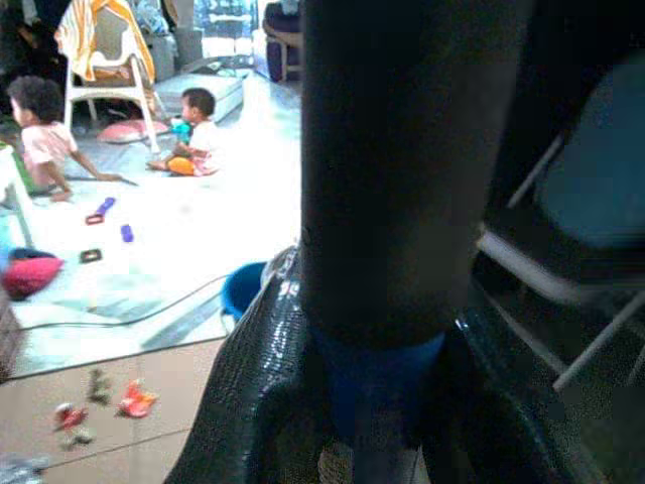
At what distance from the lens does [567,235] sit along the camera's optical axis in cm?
92.3

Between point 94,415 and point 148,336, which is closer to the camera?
point 94,415

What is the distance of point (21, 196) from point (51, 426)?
799 mm

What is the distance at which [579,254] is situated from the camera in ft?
2.841

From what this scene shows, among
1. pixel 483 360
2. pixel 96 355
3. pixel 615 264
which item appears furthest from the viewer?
pixel 96 355

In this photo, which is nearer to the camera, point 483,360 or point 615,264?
point 483,360

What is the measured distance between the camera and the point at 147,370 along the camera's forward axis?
1.048m

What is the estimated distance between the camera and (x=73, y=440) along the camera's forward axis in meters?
0.891

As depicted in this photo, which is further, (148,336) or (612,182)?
(148,336)

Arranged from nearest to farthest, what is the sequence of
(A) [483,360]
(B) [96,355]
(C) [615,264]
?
(A) [483,360]
(C) [615,264]
(B) [96,355]

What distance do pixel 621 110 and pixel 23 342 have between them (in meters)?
1.560

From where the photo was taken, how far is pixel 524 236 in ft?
2.990

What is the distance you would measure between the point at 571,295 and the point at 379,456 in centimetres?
86.8

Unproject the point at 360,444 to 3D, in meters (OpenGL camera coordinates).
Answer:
(0.006, -0.035, -0.070)

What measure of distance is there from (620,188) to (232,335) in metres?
1.015

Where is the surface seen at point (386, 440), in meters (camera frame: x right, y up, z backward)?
(0.010, -0.034, -0.069)

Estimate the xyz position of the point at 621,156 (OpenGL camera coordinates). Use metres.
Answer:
(0.614, 0.167, -0.853)

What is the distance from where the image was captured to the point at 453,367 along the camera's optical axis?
0.061 m

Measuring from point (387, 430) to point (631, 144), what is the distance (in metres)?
1.010

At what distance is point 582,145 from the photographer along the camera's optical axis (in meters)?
0.937

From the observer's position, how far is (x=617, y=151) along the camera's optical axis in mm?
859

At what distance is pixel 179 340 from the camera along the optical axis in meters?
1.137

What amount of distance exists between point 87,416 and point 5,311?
36.4cm
